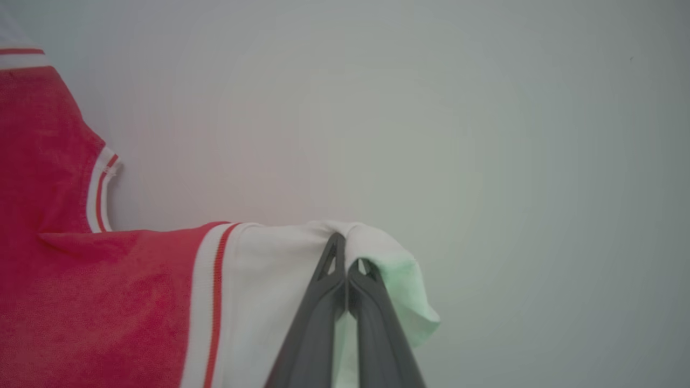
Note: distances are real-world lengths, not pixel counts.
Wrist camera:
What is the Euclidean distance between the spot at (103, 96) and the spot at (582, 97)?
The spot at (582, 97) lies at a distance from the spot at (103, 96) of about 31.1 centimeters.
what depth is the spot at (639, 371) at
Along the camera's viewing axis, the spot at (639, 371) is 15.9 centimeters out.
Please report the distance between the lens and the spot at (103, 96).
Relative to the camera, the spot at (103, 96) sits at a depth of 18.2 centimeters.
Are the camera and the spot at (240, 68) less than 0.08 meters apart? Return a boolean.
false
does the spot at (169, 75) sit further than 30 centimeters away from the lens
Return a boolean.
false
